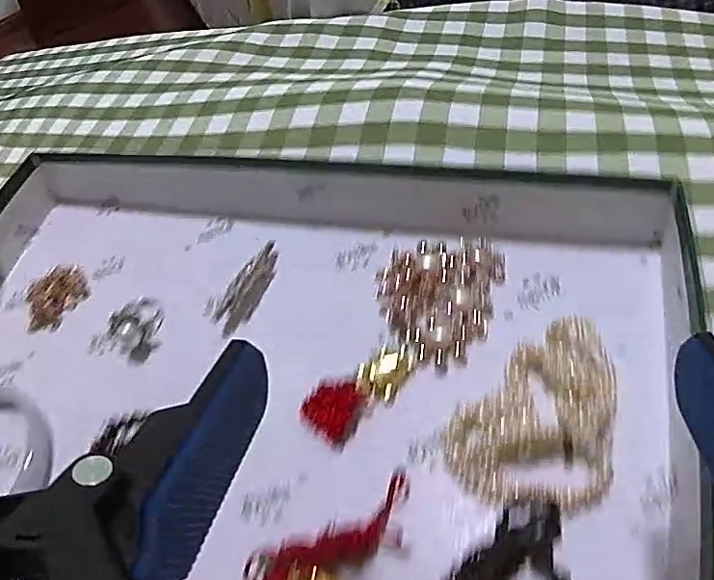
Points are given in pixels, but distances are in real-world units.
Q: I'm wondering how far the point at [372, 408] is from the point at [98, 163].
A: 0.192 metres
Q: Are the camera and the point at [292, 123] separated by more than 0.69 metres?
A: no
Q: Which one is closer to the lens, the point at [372, 408] or the point at [98, 163], in this image?
A: the point at [372, 408]
Q: What distance separates the point at [267, 221] from the camera?
A: 0.270 metres
Q: The point at [227, 290] and the point at [265, 82]: which is further from the camera?
A: the point at [265, 82]
Q: Along the viewing direction, how far away is the point at [687, 249]?
A: 0.175 metres
